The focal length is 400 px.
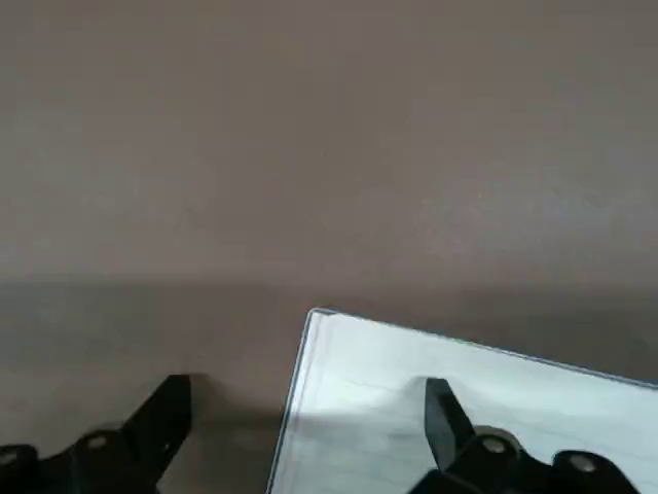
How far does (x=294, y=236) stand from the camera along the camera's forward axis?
0.151 m

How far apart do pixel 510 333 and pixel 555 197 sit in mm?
56

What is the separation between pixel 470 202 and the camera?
152 millimetres

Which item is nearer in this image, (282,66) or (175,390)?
(175,390)

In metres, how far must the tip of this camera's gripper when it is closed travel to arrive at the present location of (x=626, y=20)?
0.189

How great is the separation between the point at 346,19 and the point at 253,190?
77mm

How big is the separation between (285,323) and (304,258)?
25 millimetres

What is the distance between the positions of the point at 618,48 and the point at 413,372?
149mm

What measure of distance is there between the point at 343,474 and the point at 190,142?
0.136 m

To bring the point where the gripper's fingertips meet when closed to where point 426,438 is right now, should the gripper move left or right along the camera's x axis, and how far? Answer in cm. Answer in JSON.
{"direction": "right", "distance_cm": 4.2}

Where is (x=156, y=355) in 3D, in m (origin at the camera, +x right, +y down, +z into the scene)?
(-0.065, 0.039, 0.149)

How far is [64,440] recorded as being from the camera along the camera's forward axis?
5.79 inches

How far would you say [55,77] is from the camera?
0.153m

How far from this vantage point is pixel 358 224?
152 millimetres

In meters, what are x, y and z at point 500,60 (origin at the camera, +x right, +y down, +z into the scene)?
(0.066, -0.076, 0.155)

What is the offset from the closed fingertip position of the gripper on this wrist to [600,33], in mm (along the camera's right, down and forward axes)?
(115, -137, 0)

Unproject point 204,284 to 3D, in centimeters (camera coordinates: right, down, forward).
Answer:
(-4.8, 1.2, 15.0)

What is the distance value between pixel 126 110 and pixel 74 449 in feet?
0.390

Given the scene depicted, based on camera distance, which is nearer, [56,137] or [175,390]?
[175,390]

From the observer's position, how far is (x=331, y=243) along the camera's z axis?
151 mm

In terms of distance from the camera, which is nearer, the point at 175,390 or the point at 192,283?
the point at 175,390

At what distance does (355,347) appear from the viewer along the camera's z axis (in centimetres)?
14.2

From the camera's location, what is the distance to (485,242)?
15.2cm

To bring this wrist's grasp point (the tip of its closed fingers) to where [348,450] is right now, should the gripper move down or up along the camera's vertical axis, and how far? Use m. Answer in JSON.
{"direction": "down", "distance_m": 0.020}

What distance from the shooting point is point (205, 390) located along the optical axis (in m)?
0.148
